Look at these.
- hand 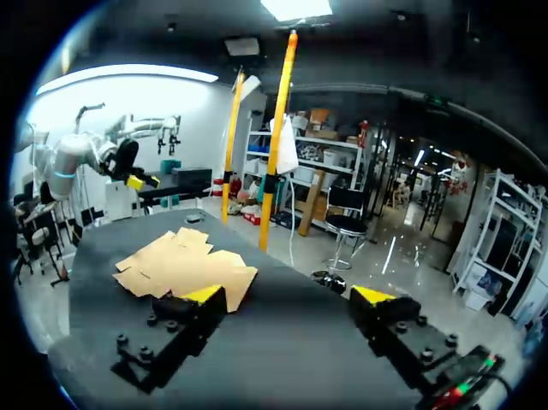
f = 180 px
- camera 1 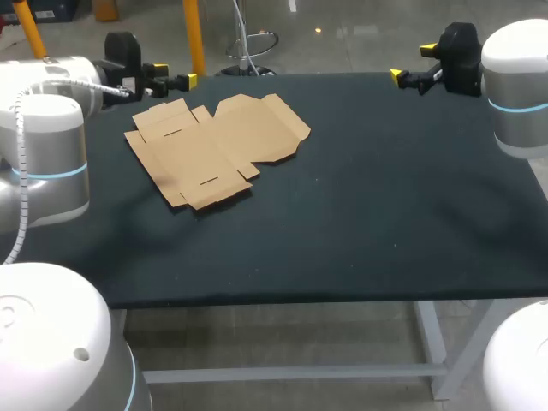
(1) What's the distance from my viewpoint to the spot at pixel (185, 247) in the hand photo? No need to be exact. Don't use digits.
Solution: Two feet.
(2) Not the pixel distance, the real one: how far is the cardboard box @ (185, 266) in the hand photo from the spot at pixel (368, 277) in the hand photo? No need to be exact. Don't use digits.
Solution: Six feet.
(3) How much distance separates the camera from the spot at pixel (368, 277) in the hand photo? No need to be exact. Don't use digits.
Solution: Six feet.
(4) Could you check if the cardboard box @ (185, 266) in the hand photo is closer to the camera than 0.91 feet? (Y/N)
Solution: N.
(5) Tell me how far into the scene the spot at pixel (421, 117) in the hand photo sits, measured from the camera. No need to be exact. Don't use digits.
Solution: Eight feet.
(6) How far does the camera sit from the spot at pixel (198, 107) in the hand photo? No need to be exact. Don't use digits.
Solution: Nine feet.
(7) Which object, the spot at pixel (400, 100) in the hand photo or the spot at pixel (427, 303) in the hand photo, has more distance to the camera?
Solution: The spot at pixel (400, 100) in the hand photo.
